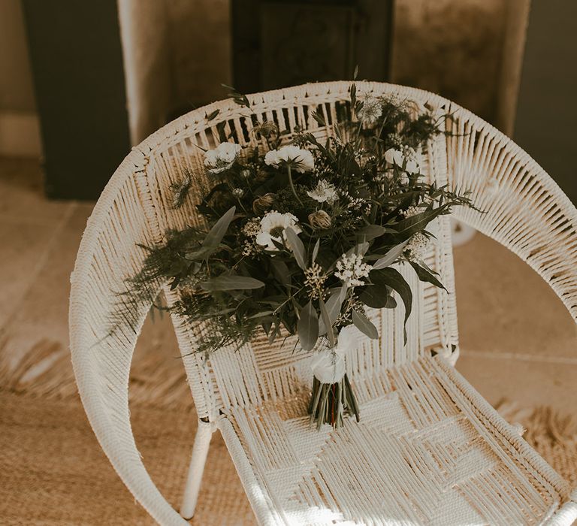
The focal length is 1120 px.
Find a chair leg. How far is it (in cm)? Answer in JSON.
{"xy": [196, 468], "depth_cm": 148.4}
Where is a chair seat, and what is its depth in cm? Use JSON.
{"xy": [394, 455], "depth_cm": 136.7}
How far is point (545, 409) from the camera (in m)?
1.792
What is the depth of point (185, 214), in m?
1.389
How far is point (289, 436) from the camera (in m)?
1.385
